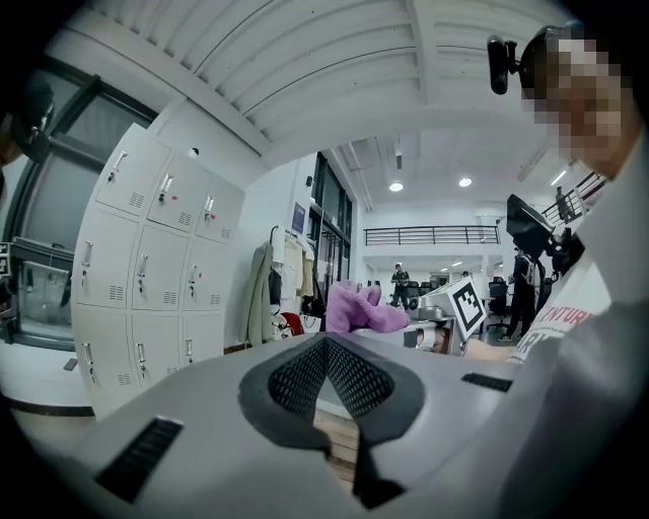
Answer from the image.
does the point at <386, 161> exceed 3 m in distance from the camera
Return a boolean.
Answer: True
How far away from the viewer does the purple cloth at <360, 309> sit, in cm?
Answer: About 15.1 cm.
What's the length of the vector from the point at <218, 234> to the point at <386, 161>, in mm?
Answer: About 5384 mm.
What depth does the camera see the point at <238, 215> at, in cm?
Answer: About 106.4 cm.
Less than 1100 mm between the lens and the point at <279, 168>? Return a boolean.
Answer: False
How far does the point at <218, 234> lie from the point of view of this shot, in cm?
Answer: About 91.7 cm.
